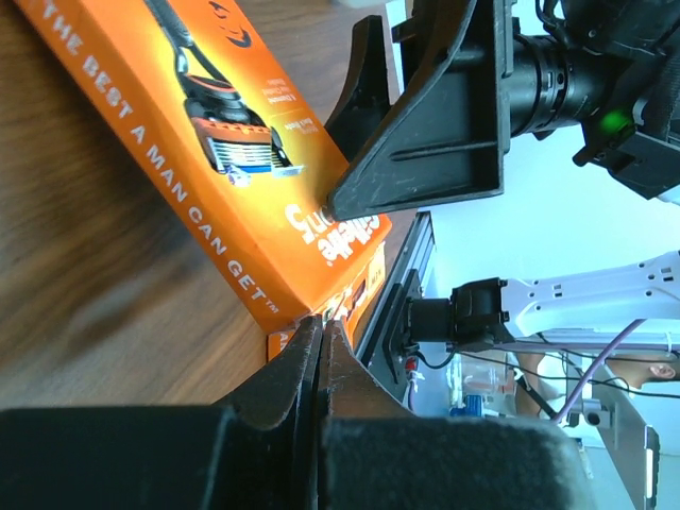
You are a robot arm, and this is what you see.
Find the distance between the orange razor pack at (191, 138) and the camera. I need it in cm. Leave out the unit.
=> 13.9
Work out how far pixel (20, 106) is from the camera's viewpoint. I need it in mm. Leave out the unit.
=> 148
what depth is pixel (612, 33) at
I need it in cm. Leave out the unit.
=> 20.8
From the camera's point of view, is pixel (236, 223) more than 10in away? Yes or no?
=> no
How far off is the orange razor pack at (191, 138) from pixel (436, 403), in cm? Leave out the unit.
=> 75.2
